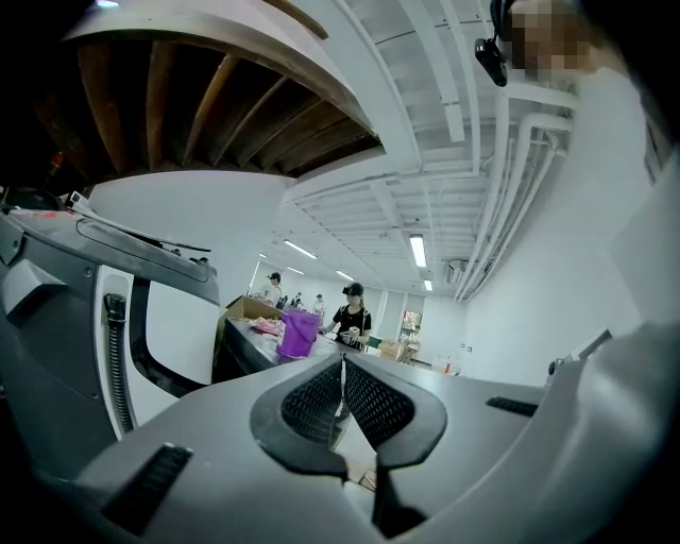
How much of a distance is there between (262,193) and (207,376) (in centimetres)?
186.2

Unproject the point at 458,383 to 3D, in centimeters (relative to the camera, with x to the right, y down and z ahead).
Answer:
(5.3, 4.8, 5.3)

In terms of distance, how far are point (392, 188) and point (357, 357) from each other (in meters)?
2.17

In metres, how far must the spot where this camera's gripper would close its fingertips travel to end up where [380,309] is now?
5.30

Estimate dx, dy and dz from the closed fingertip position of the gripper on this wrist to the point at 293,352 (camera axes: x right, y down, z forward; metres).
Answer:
(-0.175, 0.236, 0.440)

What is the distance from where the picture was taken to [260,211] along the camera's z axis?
5.547ft

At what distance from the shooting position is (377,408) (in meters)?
0.07

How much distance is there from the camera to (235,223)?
146.6cm

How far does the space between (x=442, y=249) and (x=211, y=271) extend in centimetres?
332.8

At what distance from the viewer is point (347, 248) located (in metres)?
4.02

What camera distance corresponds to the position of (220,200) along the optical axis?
1.28 metres

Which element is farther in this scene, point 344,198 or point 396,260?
point 396,260

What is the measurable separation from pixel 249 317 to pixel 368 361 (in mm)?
1450

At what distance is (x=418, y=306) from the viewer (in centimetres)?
465.5

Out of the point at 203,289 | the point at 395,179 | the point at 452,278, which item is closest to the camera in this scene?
the point at 203,289

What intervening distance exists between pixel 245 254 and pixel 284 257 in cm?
308.9

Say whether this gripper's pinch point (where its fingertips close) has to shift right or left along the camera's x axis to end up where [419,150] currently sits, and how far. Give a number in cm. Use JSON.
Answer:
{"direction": "right", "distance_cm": 66.0}

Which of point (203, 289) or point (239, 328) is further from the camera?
point (239, 328)

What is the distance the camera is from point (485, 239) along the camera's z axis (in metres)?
1.71

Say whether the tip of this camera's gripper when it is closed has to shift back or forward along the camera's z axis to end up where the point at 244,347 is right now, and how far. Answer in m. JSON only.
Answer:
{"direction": "forward", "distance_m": 0.438}

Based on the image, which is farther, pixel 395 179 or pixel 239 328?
pixel 395 179

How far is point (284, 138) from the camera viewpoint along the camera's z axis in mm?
1085

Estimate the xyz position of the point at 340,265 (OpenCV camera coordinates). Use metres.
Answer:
(0.051, -0.294, 5.036)

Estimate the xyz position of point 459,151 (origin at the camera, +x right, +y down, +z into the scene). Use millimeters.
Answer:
(966, -988, 912)

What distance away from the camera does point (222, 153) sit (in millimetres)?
966

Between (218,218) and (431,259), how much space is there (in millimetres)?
3697

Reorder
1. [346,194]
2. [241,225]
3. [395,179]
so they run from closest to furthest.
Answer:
1. [395,179]
2. [241,225]
3. [346,194]
